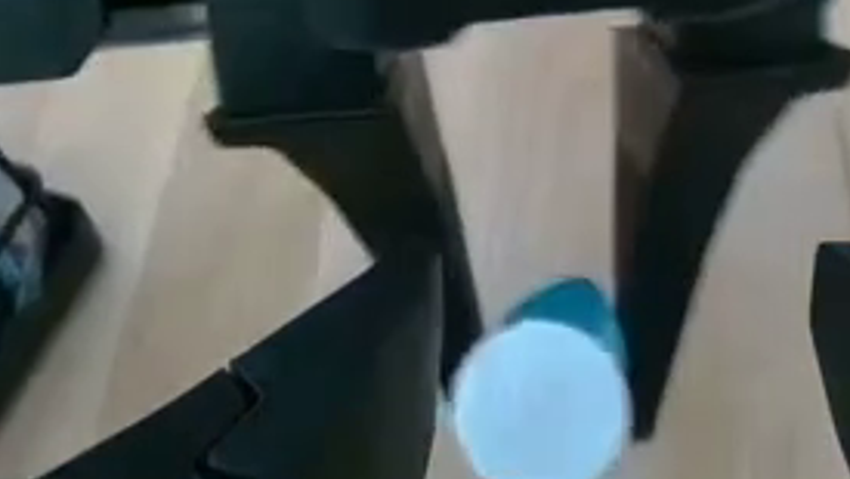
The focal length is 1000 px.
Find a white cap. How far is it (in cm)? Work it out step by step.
Position in the image: (539, 381)
Edge pixels: (463, 449), (621, 370)
Span in pixels = √((621 − 463)² + (449 − 370)²) = 177 px
Actual span ≈ 2.2 cm
Distance from the camera = focal length × actual span ÷ span in pixels = 1000 × 2.2 ÷ 177 = 12.4 cm
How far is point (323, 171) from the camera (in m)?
0.148
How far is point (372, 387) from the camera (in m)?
0.077
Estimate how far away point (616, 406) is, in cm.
12.6
